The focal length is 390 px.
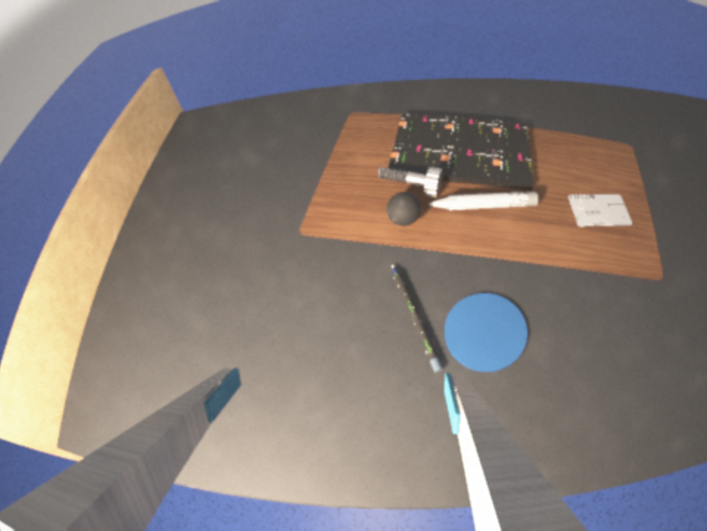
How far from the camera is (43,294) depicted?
427 millimetres

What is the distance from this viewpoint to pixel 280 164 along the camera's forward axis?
23.64 inches

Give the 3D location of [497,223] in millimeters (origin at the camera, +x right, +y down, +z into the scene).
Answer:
(181, -54, 474)

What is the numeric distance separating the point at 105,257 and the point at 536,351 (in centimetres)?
63.4

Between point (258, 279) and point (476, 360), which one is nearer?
point (476, 360)

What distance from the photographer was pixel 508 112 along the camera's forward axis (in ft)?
1.933

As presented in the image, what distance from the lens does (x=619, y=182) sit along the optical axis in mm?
478

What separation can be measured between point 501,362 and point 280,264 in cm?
28.9

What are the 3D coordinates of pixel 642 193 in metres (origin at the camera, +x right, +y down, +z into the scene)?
(0.419, -0.106, 0.460)

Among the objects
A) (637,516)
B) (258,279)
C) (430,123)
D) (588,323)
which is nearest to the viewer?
(588,323)

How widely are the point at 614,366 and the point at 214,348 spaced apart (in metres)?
0.459

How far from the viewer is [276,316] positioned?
458mm

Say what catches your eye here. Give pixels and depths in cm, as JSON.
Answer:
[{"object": "coaster", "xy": [485, 332], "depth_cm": 39.9}, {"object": "marker", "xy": [488, 201], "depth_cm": 47.5}, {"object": "ball", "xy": [404, 208], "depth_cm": 46.1}, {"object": "bolt", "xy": [414, 179], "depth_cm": 50.3}, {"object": "card", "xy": [600, 210], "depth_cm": 45.7}, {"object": "pen", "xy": [417, 322], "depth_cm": 41.4}]

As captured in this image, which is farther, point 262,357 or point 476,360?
point 262,357

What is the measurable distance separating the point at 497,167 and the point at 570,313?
22.9cm

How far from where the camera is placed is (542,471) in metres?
0.315

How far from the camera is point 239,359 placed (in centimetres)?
43.6

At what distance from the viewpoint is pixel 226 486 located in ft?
1.179
